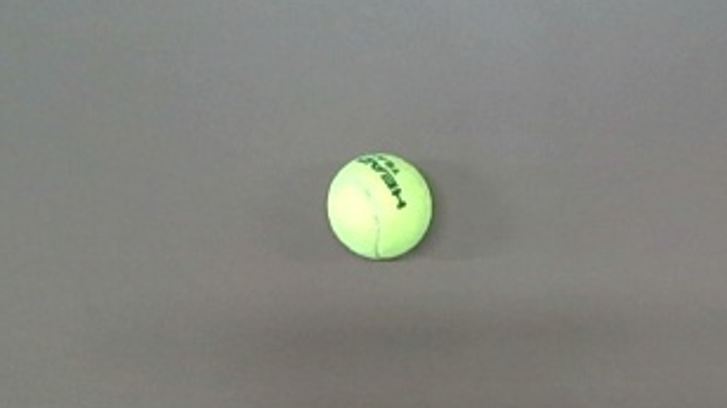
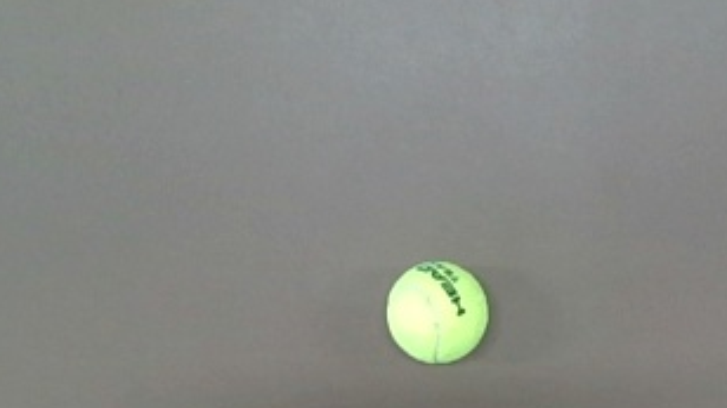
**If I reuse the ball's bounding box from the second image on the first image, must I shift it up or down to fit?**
Up.

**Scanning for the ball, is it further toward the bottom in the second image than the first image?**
Yes.

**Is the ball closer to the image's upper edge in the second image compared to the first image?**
No.

